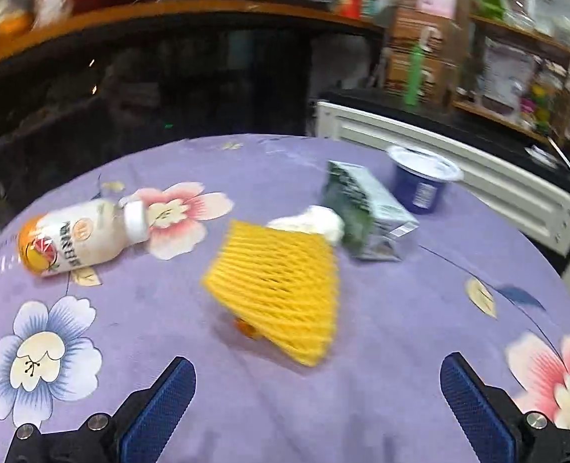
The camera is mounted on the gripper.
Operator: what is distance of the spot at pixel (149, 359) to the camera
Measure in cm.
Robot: roughly 18.5cm
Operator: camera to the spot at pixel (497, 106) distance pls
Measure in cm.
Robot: roughly 67.7cm
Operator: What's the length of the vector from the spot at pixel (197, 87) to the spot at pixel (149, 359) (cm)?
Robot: roughly 146.2cm
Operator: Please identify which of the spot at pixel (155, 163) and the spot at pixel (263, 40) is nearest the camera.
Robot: the spot at pixel (155, 163)
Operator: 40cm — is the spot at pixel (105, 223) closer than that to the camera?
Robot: yep
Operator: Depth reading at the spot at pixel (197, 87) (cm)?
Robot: roughly 135.7cm
